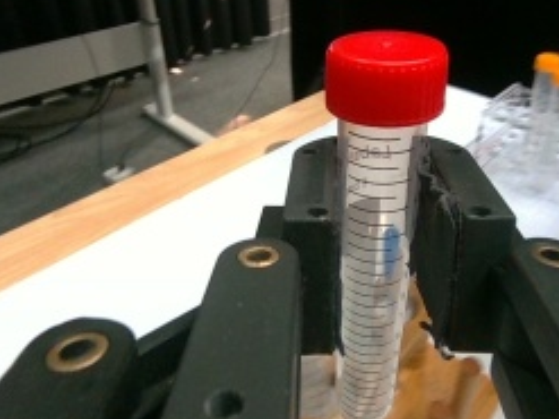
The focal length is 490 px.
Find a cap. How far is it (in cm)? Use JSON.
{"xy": [385, 80], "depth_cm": 7.1}
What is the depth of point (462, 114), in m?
0.611
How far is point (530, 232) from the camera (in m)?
0.414
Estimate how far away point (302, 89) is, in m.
1.728
